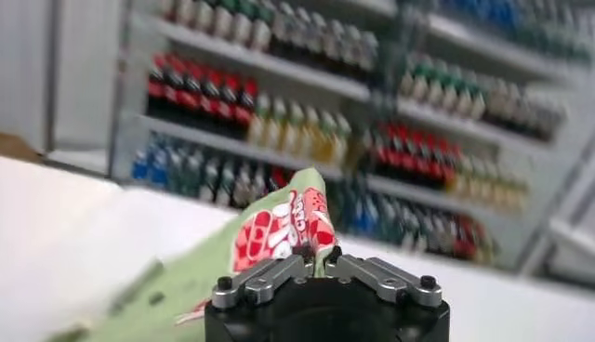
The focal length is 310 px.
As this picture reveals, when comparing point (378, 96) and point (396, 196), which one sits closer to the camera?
point (378, 96)

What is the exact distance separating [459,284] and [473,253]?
3.619 feet

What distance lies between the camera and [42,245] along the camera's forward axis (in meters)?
0.390

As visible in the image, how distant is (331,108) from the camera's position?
5.086 ft

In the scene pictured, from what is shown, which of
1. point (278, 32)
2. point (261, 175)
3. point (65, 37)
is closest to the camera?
point (278, 32)

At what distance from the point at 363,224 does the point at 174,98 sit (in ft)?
3.244

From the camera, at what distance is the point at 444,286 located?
601mm

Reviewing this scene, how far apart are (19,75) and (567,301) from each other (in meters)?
2.460

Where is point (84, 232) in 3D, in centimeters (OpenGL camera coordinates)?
(-30.4, -8.1, -43.3)

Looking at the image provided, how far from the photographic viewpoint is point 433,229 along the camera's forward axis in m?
1.492

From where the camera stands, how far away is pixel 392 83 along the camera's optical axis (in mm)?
1149

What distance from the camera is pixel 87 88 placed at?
171.1 centimetres

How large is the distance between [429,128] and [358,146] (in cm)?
60.9

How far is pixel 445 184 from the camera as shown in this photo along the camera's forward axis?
1458 mm

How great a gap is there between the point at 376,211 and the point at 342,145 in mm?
377

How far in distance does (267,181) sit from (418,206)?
2.811 feet

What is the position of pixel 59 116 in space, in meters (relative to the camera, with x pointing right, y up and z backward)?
(-1.375, 0.342, -1.750)

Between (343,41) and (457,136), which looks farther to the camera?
(457,136)

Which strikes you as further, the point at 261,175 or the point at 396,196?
the point at 396,196

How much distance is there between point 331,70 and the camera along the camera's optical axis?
125.6 cm

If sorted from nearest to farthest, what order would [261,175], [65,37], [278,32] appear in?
1. [278,32]
2. [261,175]
3. [65,37]

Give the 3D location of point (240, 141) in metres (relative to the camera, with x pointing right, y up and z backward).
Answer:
(-0.238, 0.143, -1.277)

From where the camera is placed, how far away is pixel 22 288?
33.2cm
